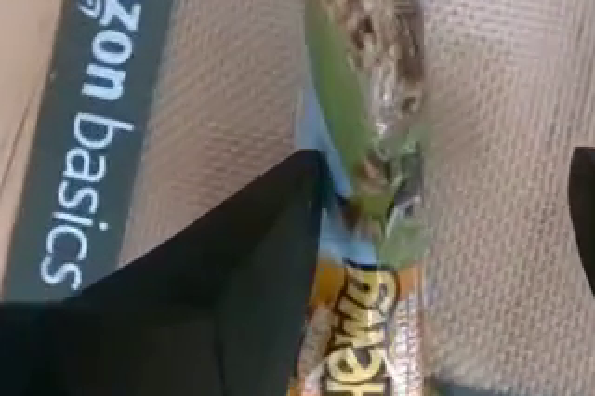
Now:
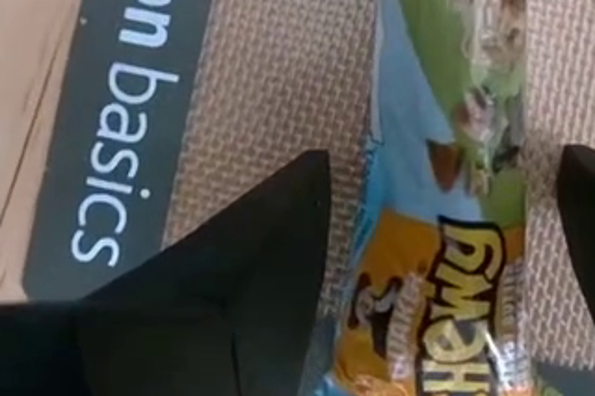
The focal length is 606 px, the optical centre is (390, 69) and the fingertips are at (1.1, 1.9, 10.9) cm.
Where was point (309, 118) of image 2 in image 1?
[244, 162]
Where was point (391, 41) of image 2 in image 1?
[307, 104]
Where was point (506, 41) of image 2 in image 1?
[401, 109]
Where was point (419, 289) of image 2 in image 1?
[326, 319]
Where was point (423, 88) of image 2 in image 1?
[329, 149]
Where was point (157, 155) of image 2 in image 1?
[113, 193]
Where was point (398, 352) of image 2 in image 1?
[307, 373]
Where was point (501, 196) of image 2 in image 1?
[393, 242]
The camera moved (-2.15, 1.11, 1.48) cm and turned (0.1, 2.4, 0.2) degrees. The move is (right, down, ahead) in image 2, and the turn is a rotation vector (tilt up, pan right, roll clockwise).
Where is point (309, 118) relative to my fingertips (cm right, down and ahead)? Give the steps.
In image 1: (244, 162)
Lens distortion: small
Without the rotation = (244, 162) rotated by (-0.1, -2.4, -0.2) degrees = (217, 165)
Parallax in x = 217 - 309 = -92 px
Pixels from centre = 217 - 390 = -173 px
Depth = (focal length * move right - pixels from centre * move ahead) / parallax = (606 * (-2.15) - (-173) * 1.48) / (-92) = (-1302.9 - (-256.04)) / (-92) = -1046.86 / (-92) = 11.4 cm
Right of the camera = (x - centre x) * depth / focal length = (309 - 390) * 11.4 / 606 = -1.5 cm
Down from the camera = (y - centre y) * depth / focal length = (118 - 69) * 11.4 / 606 = 0.9 cm
From the fingertips = (right, down, depth) - fingertips = (-1.5, 0.9, 11.4) - (1.1, 1.9, 10.9) = (-2.6, -1.0, 0.5) cm
Between the fingers? maybe
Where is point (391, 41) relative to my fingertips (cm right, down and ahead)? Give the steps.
In image 1: (307, 104)
Lens distortion: small
Without the rotation = (307, 104) rotated by (-0.1, -2.4, -0.2) degrees = (281, 106)
Parallax in x = 281 - 391 = -110 px
Pixels from centre = 281 - 390 = -109 px
Depth = (focal length * move right - pixels from centre * move ahead) / parallax = (606 * (-2.15) - (-109) * 1.48) / (-110) = (-1302.9 - (-161.32)) / (-110) = -1141.58 / (-110) = 10.4 cm
Right of the camera = (x - centre x) * depth / focal length = (391 - 390) * 10.4 / 606 = 0.0 cm
Down from the camera = (y - centre y) * depth / focal length = (41 - 69) * 10.4 / 606 = -0.5 cm
From the fingertips = (right, down, depth) - fingertips = (0.0, -0.5, 10.4) - (1.1, 1.9, 10.9) = (-1.1, -2.4, -0.5) cm
Between the fingers? no
